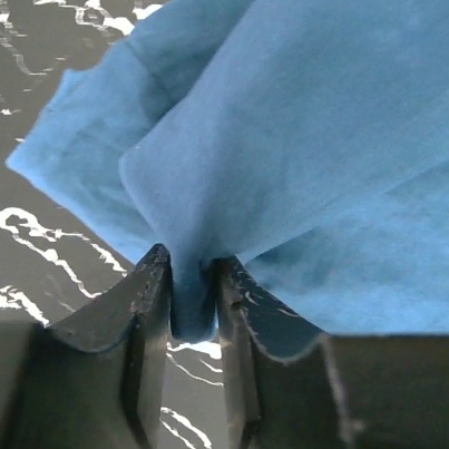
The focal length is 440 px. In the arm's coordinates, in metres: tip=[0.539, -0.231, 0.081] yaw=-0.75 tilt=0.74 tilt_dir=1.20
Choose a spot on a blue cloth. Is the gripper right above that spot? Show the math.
Blue cloth: pixel (330, 116)
Where the gripper would land: (194, 257)
Offset right in the image ~ 0.041 m
Offset up in the image ~ 0.049 m
Image right, in the arm's axes = (cos(yaw), sin(yaw)) = (cos(-0.75), sin(-0.75)) = (0.732, -0.682)
Image up, in the arm's axes = (-sin(yaw), cos(yaw)) = (0.682, 0.732)
Move = offset right * image right + offset up * image up = 0.041 * (0.732, -0.682) + 0.049 * (0.682, 0.732) = (0.063, 0.008) m
Target = tip + move = (0.539, -0.231) + (0.063, 0.008) = (0.602, -0.223) m
Distance to move = sqrt(0.063**2 + 0.008**2) = 0.064 m
Lined up (within 0.02 m)? 0.064 >= 0.02, so no
